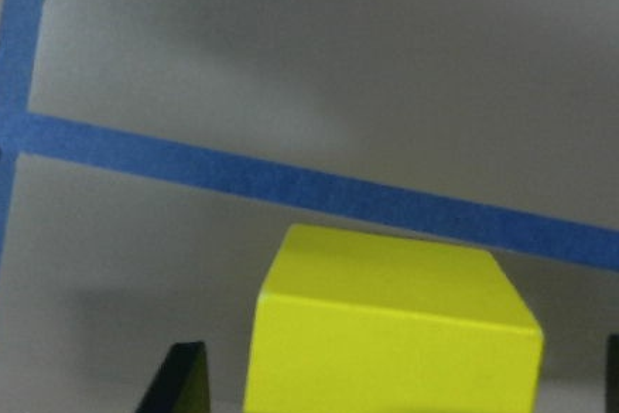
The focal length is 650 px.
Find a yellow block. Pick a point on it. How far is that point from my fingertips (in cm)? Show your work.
Where the fingertips would meet: pixel (402, 353), depth ≈ 16.0 cm
Yellow block: pixel (396, 345), depth ≈ 11.1 cm
Forward = object depth - fingertip depth = 11.1 - 16.0 = -4.9 cm
Right of the fingertips ≈ -0.5 cm
Down from the fingertips ≈ -1.9 cm
Straight-line distance = √(forward² + right² + down²) = √((-4.9)² + (-0.5)² + (-1.9)²) = 5.3 cm
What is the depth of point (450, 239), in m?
0.162
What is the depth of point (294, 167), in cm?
16.1
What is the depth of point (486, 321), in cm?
11.2
